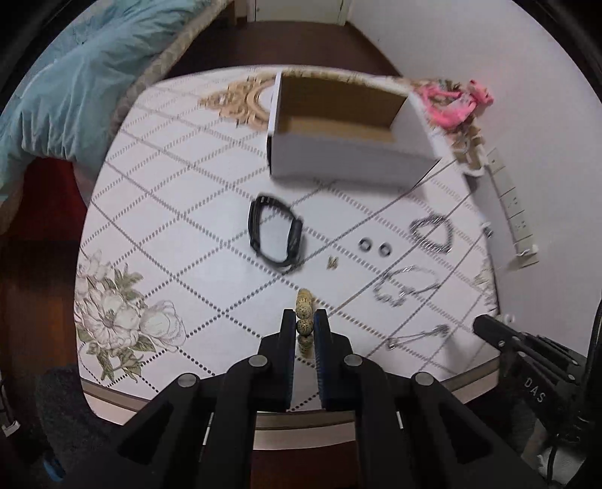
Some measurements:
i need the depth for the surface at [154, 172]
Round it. It's about 26 cm away.
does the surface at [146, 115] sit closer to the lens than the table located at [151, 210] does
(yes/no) No.
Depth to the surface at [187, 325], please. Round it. Around 21 cm.
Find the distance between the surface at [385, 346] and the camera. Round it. It's 23 cm away.
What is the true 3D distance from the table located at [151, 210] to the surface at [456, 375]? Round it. Around 45 cm.
